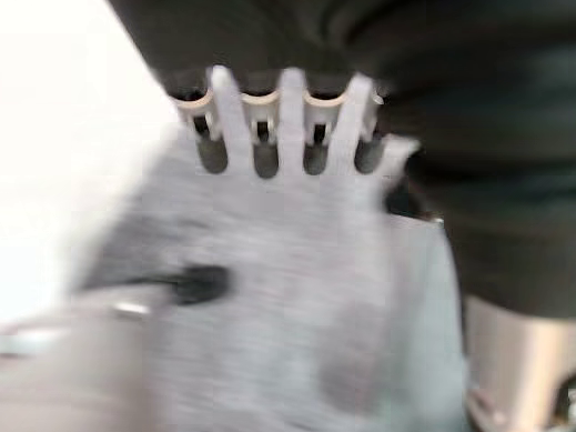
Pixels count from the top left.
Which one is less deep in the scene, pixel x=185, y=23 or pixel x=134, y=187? Pixel x=185, y=23
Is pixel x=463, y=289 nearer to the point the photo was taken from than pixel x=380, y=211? Yes
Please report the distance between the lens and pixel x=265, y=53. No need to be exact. 8 centimeters
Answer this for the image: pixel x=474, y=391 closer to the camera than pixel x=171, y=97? Yes
